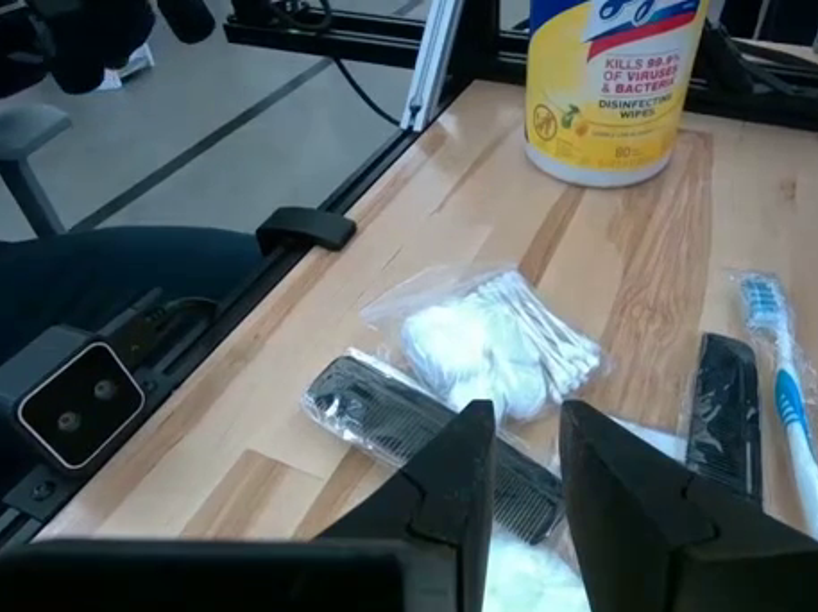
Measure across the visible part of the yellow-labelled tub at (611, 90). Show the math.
Physical size ≈ 10.3 cm
Edge pixels: (525, 93), (684, 93)
Apparent size = 684 - 525 = 159 px
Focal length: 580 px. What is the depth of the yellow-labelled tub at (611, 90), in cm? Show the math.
Depth = focal length · physical size / apparent size = 580 · 10.3 / 159 = 37.6 cm
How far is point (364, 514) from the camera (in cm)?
6.4
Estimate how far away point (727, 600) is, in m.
0.050
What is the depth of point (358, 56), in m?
0.575
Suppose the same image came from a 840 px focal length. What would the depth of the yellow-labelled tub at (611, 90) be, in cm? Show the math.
Depth = focal length · physical size / apparent size = 840 · 10.3 / 159 = 54.4 cm
